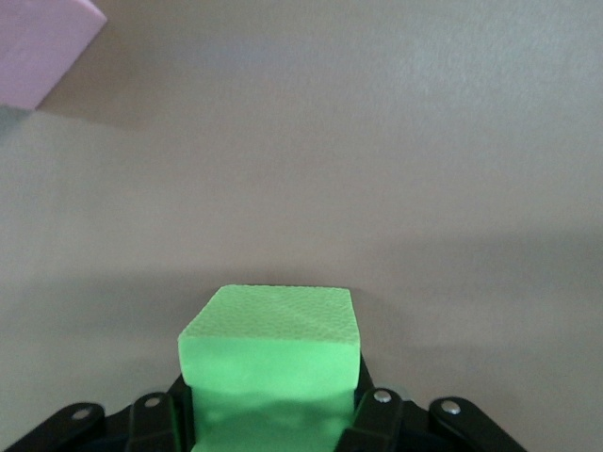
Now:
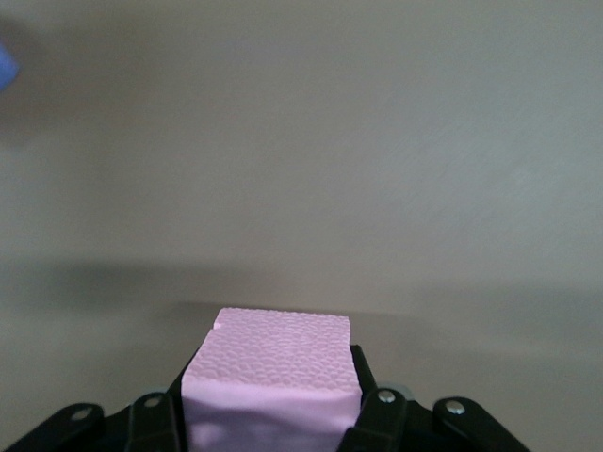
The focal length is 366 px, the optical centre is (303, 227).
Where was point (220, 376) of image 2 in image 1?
moved
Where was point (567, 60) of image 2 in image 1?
out of view
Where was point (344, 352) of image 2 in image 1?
moved
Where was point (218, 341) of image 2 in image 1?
moved
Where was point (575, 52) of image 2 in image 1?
out of view
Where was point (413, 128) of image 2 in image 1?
out of view
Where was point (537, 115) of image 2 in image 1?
out of view
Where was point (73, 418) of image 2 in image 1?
on the gripper
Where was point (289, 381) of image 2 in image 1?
moved
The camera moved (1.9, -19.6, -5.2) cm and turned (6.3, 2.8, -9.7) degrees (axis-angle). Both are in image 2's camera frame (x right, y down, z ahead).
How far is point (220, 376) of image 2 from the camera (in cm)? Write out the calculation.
Match in image 1: it moved, so can't triangulate
Depth ≈ 11.0 cm
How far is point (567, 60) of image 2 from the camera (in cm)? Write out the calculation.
Match in image 1: out of view, so can't triangulate
Depth ≈ 22.1 cm
